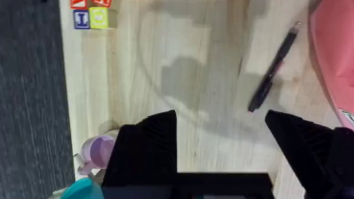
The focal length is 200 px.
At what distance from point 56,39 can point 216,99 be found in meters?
1.37

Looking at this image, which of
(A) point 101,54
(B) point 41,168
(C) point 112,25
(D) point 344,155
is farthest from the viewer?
(B) point 41,168

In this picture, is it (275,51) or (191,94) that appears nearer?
(275,51)

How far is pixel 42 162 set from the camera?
164.7 centimetres

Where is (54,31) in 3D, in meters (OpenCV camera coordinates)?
(-0.789, -0.459, 1.314)

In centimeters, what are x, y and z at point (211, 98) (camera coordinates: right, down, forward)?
(6.1, -0.6, 33.9)

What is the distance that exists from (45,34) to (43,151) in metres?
0.91

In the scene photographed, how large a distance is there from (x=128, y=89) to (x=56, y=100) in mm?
1353

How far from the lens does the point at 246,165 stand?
360 mm

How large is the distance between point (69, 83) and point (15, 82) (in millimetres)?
1480

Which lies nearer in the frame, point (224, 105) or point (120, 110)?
point (224, 105)

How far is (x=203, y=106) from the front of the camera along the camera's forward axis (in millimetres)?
346

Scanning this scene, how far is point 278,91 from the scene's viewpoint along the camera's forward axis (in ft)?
1.03

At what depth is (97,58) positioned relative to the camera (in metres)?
0.36

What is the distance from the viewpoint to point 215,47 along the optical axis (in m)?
0.32

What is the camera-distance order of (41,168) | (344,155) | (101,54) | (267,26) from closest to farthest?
(344,155)
(267,26)
(101,54)
(41,168)

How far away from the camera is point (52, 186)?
1701 millimetres

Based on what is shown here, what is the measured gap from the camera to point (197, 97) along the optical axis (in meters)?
0.34

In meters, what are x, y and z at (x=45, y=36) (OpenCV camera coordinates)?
(-0.857, -0.434, 1.335)

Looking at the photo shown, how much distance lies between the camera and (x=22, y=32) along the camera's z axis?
53.98 inches

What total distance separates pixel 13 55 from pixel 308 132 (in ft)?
5.98

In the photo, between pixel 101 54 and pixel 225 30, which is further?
pixel 101 54

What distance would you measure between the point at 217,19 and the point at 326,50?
148mm
